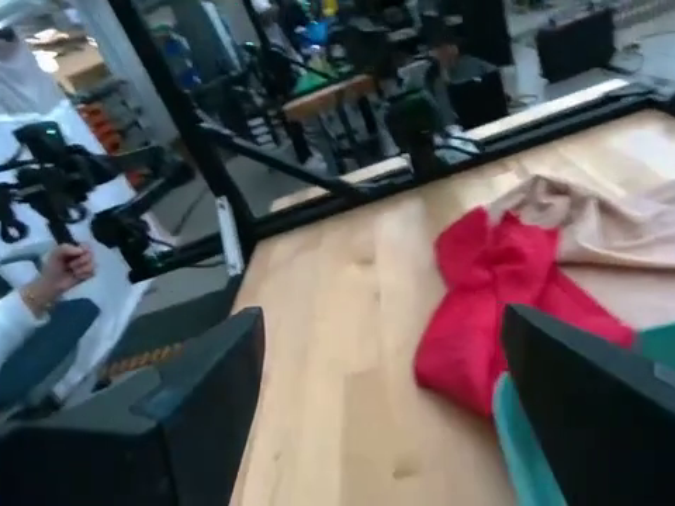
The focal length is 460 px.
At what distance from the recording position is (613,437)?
0.070 metres

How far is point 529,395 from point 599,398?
2.2 centimetres

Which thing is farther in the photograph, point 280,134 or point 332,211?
point 280,134

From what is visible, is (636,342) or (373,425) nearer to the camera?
(636,342)

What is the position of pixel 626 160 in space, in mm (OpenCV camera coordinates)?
(405, -129, 636)

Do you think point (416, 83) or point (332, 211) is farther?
point (332, 211)

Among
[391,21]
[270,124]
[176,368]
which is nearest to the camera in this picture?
[176,368]

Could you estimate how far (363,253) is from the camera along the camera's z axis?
2.257 ft

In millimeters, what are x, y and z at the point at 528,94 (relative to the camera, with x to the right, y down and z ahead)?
(1390, -1153, 3319)

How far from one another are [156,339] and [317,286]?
207.3cm

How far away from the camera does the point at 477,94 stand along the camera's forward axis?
2.727m

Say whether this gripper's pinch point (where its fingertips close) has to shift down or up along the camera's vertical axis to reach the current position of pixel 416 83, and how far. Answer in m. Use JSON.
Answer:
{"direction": "up", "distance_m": 0.274}

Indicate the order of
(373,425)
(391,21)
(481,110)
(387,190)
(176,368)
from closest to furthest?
(176,368), (373,425), (391,21), (387,190), (481,110)

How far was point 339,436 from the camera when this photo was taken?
0.418m

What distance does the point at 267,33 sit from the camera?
8.052 ft

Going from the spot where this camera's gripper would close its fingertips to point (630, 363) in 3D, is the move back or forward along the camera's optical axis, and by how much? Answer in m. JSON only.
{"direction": "back", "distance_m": 0.033}

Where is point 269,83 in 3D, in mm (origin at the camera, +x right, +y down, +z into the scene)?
(-350, -874, 2353)

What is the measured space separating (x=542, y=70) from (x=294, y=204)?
3.185m

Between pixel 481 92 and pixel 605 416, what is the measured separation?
2950 millimetres

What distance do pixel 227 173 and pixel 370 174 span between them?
0.976 feet

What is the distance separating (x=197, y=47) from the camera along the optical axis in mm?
4106

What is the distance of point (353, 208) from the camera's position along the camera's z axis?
0.848 metres

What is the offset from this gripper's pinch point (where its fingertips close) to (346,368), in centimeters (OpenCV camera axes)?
(0.0, 10.5, 38.0)

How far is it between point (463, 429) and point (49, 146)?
836mm

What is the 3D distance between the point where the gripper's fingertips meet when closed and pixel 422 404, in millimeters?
335

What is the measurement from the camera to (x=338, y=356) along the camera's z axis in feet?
1.678

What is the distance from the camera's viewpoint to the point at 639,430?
0.065 meters
